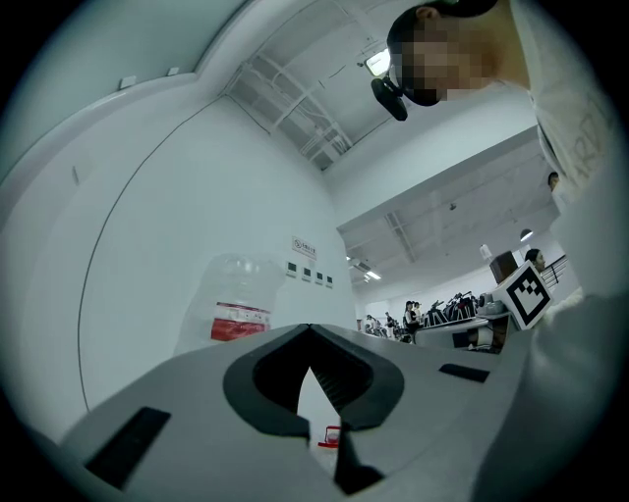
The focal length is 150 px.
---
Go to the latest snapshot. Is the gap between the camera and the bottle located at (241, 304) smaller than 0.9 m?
Yes.
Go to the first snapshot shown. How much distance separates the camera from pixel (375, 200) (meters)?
1.49
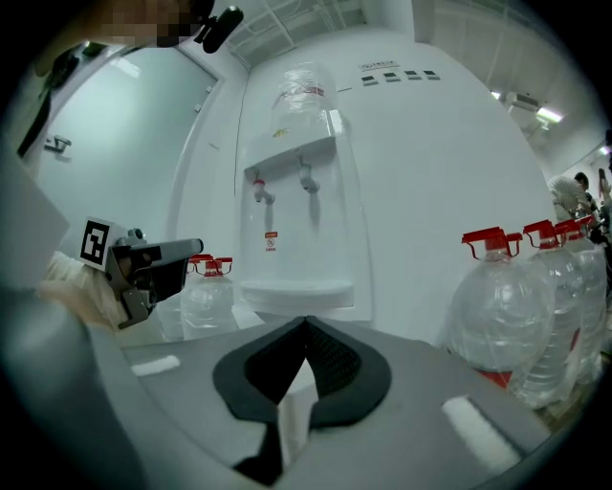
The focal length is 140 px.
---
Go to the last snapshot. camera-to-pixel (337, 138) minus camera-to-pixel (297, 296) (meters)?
0.03
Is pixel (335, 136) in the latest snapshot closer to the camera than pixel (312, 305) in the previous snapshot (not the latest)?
Yes.
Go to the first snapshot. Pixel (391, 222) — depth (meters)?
3.47
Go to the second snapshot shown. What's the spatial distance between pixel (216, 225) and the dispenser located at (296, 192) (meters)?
0.75
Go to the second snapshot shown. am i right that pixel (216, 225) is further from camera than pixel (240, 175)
Yes.
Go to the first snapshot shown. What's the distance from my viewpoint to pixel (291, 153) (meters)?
1.64
